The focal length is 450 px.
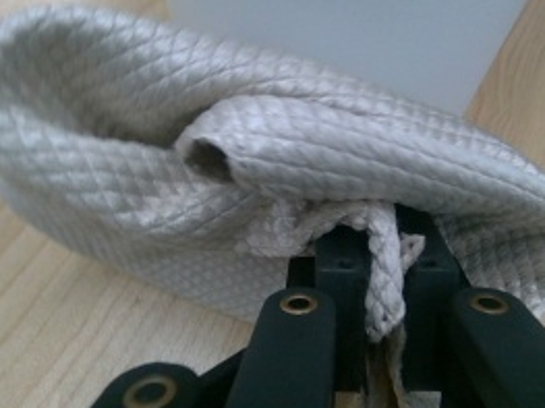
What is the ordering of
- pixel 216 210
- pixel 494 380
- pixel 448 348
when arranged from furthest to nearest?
pixel 216 210
pixel 448 348
pixel 494 380

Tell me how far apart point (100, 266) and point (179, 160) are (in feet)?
0.210

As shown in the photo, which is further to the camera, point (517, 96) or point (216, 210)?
point (517, 96)

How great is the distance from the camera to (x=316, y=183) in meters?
0.082

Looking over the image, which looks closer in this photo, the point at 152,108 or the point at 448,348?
the point at 448,348

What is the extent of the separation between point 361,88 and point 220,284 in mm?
56

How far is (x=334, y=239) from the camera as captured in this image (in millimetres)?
88

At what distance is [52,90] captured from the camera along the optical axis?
0.095 m

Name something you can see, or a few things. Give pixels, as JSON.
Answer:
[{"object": "cloth", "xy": [224, 185]}]

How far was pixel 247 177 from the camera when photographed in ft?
0.264

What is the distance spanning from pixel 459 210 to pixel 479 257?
0.016 m

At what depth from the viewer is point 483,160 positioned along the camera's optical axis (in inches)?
3.26

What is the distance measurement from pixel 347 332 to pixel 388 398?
31mm

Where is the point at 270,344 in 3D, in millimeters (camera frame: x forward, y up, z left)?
(62, -20, 0)

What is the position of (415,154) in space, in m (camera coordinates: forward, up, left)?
(0.081, 0.009, -0.026)

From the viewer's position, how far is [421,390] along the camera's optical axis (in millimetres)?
80

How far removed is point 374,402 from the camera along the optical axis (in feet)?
0.311

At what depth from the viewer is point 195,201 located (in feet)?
0.308
